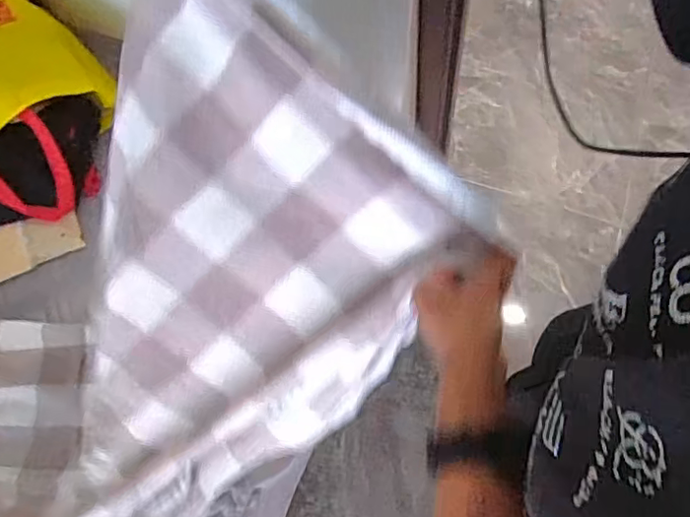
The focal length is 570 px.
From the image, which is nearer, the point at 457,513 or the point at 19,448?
the point at 457,513

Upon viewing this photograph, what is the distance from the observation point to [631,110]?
1699 millimetres

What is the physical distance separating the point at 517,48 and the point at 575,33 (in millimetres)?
227

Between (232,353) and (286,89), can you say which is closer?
(286,89)

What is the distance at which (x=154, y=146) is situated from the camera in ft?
1.768

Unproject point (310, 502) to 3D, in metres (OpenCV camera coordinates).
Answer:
(-0.071, 0.542, 1.330)

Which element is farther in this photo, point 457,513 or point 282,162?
point 282,162

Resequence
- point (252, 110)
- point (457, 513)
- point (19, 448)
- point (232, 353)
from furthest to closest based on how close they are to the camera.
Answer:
1. point (19, 448)
2. point (232, 353)
3. point (252, 110)
4. point (457, 513)

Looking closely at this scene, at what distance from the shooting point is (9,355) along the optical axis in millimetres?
879

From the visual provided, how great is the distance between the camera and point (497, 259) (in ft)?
1.513

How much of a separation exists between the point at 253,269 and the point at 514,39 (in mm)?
1537

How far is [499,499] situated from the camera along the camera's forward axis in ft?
1.070

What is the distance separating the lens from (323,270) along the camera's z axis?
1.828 ft

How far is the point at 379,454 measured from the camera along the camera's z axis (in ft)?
4.446

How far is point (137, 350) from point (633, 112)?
1.636 meters

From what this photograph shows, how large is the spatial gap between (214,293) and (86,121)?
1.882ft

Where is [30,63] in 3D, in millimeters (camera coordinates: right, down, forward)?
(-496, -314, 946)

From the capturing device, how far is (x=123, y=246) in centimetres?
57.8

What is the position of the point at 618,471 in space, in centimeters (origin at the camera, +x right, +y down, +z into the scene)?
(10.7, 8.2, 21.9)

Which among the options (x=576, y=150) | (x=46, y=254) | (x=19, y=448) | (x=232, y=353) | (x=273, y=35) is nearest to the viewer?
(x=273, y=35)

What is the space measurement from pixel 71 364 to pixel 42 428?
0.089 metres

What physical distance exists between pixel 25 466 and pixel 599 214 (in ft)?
4.562

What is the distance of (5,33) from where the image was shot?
36.51 inches
